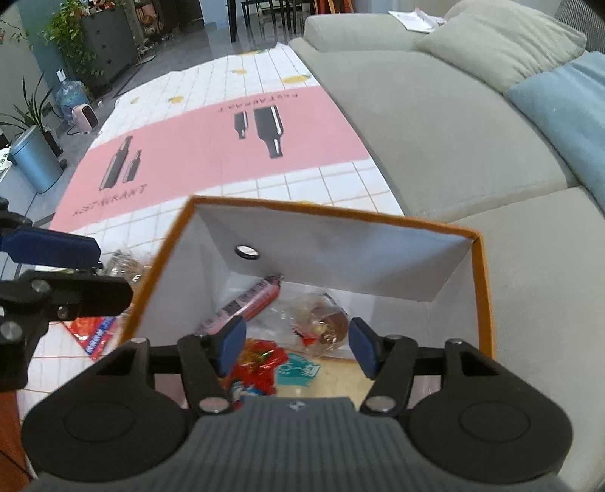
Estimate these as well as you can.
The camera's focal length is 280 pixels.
- Compute the depth of the sausage at (246, 303) in camera coordinates.
- 24.8 cm.
- Compute the depth of the box at (480, 288) in camera coordinates.
- 14.8 cm.
- Compute the depth of the surface at (230, 132) in camera coordinates.
- 45.8 cm.
- Compute the depth of the surface at (247, 195) in camera coordinates.
- 36.1 cm.
- Compute the depth of the surface at (376, 307) in camera coordinates.
- 25.8 cm.
- Compute the depth of the surface at (113, 81) in camera coordinates.
- 216.6 cm.
- how far between the sausage at (246, 303) and the box at (480, 288)
- 18.9 cm.
- Can you tell me which is farther away, the surface at (218, 266) or the surface at (269, 17)?
- The surface at (269, 17).
